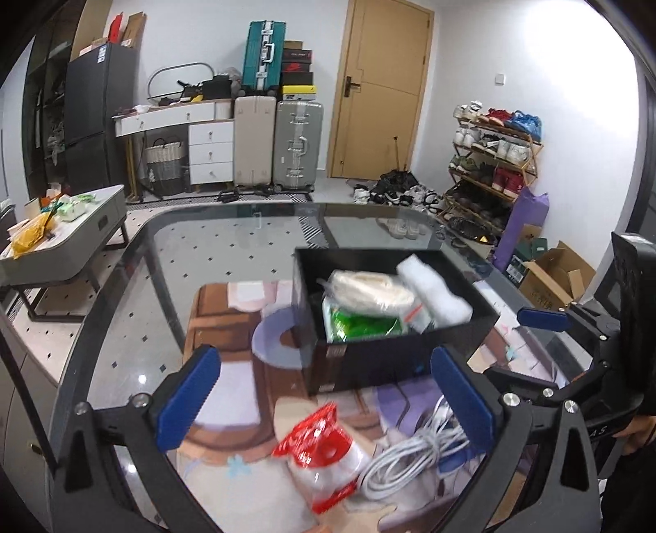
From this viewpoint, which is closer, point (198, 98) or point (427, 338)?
point (427, 338)

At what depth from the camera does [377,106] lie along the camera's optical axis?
2.037m

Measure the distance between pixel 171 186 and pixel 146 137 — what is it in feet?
2.132

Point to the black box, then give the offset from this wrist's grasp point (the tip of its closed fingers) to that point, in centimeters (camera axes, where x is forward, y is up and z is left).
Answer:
[369, 361], offset (4.5, -3.1, -3.2)

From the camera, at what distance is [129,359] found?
195 millimetres

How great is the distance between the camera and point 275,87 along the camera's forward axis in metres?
1.463

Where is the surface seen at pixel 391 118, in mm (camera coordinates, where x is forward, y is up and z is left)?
(2133, 1552, -655)

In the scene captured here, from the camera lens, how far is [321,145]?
2.207m

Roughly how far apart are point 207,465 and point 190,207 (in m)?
0.509

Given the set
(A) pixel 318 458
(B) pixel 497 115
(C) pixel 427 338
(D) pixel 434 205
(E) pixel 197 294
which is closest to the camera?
(A) pixel 318 458

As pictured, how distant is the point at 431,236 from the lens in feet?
1.788

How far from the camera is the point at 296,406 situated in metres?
0.185

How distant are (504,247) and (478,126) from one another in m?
0.890

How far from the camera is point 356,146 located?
2268 mm

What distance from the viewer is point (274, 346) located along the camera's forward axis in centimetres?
23.2

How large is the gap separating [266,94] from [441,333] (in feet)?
6.398

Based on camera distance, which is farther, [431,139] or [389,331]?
[431,139]

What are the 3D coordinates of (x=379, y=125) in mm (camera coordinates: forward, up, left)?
(2164, 1461, -530)
